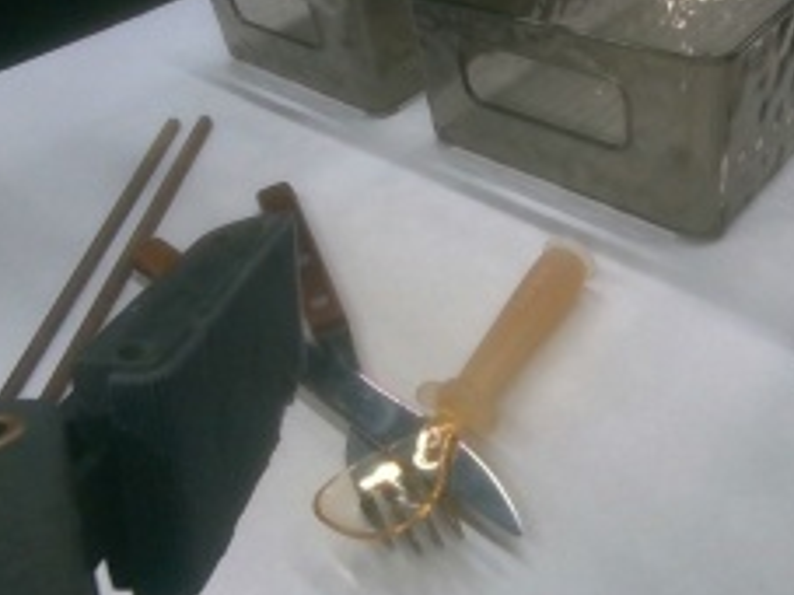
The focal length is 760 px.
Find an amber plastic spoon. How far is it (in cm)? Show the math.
Pixel: (484, 372)
Endpoints: (345, 535), (590, 271)
Size in the image = √((590 - 345)² + (535 - 271)²) = 360 px
Real size ≈ 11.9 cm
Distance = focal length · real size / size in the image = 760 · 11.9 / 360 = 25.1 cm
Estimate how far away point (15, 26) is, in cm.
108.2
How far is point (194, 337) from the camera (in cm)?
7.1
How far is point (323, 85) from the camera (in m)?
0.413
